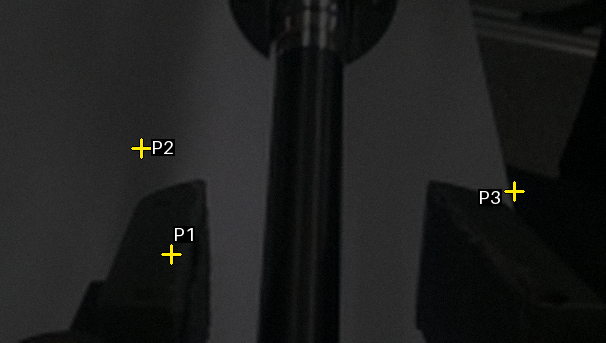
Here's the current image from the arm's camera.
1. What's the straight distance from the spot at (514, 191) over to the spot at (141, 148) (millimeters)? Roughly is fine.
Around 203 mm
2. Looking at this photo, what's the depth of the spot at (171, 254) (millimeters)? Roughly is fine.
Around 84 mm
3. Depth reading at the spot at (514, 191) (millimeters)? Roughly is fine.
Around 355 mm
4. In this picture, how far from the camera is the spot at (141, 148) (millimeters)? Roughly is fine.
Around 221 mm
